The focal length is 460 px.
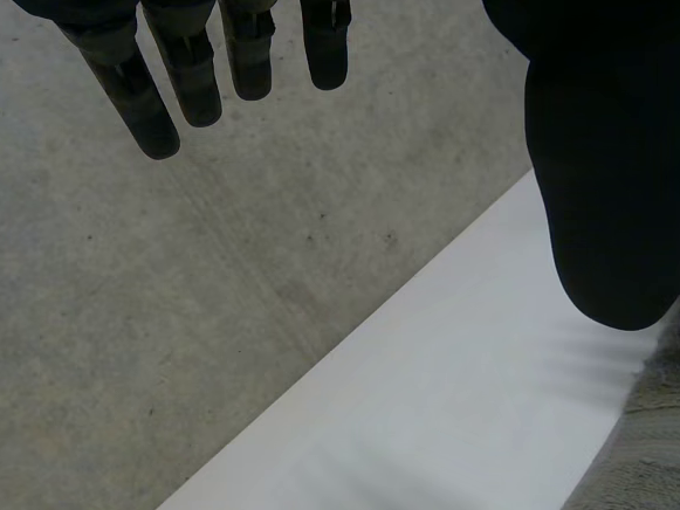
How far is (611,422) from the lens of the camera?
0.294 meters

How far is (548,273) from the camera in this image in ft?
1.655

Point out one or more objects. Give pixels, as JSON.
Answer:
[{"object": "towel", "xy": [656, 445]}]

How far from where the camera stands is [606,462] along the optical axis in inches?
10.41

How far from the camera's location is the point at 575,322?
1.321 feet

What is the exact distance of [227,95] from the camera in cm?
61.1

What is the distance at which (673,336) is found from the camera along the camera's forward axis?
32.4 cm

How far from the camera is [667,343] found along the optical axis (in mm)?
322

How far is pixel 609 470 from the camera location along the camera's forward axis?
0.258 metres
